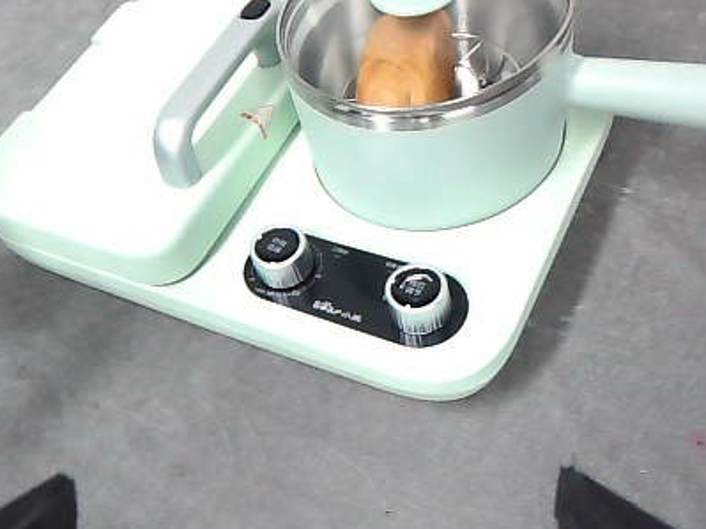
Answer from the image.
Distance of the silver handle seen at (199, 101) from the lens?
~45.9 cm
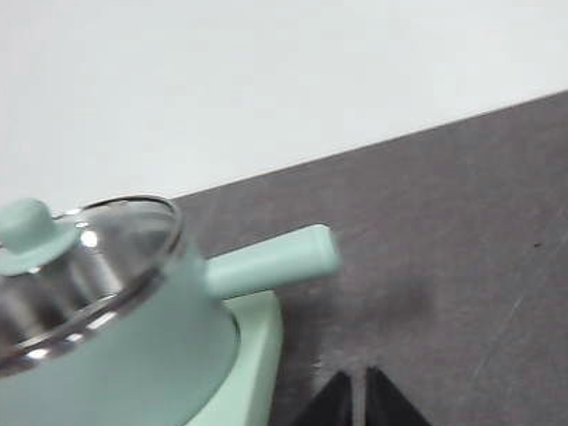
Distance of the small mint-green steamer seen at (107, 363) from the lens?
~33.5 cm
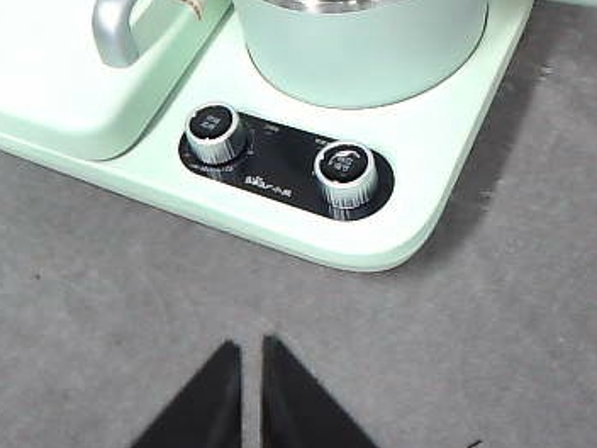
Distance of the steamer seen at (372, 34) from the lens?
~40.4 cm
